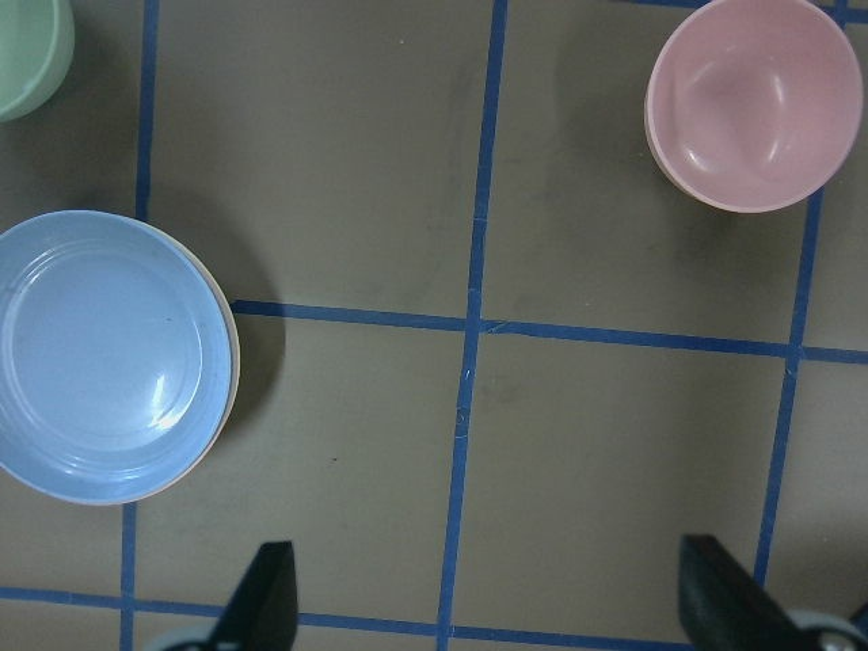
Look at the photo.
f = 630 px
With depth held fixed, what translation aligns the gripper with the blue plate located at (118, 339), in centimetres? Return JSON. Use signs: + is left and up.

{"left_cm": 24.3, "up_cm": 1.4}

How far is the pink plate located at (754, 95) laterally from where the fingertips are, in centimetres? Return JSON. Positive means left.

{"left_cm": -20.6}

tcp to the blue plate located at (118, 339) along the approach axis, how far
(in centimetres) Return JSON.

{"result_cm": 29.8}

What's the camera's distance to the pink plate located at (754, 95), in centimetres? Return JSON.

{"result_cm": 43.4}

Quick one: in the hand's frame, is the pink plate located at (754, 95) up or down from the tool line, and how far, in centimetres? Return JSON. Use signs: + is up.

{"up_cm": 18.5}

